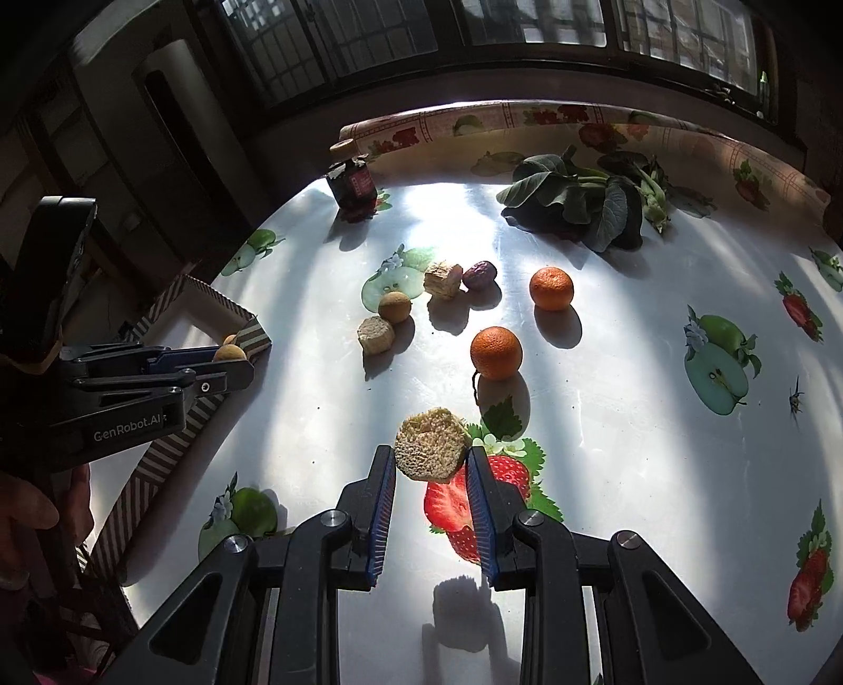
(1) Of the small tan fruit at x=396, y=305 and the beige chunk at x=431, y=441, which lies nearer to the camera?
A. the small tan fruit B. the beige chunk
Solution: B. the beige chunk
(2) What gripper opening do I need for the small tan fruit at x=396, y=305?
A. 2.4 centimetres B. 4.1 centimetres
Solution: A. 2.4 centimetres
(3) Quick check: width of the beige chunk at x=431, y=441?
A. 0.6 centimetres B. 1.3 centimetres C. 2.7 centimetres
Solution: C. 2.7 centimetres
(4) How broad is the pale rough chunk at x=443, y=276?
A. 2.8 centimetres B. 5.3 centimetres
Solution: A. 2.8 centimetres
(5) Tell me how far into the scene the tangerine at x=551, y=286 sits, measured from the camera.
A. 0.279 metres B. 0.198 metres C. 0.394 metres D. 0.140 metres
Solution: B. 0.198 metres
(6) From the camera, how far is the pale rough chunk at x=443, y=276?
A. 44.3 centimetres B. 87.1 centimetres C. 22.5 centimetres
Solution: C. 22.5 centimetres
